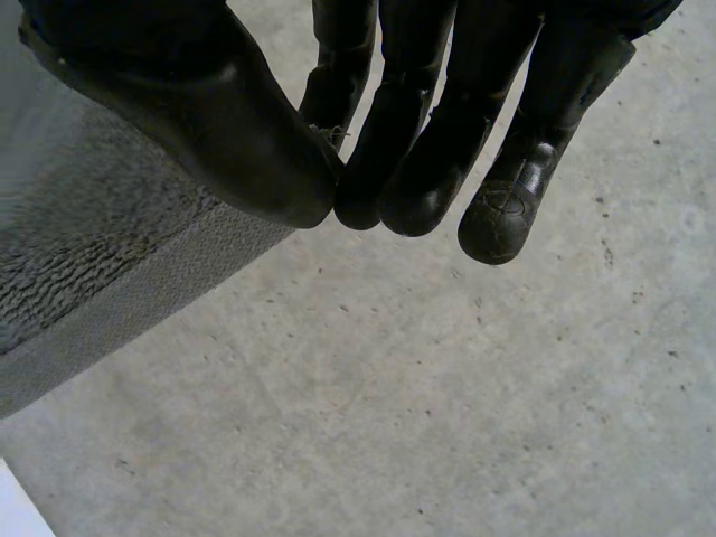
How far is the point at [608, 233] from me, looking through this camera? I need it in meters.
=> 0.626 m
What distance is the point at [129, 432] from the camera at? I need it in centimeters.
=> 54.7 cm
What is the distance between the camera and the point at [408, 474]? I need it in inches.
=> 23.1 in
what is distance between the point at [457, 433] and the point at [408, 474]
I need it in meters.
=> 0.085 m
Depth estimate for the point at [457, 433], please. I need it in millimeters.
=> 597 mm
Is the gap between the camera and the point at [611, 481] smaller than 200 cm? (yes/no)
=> yes
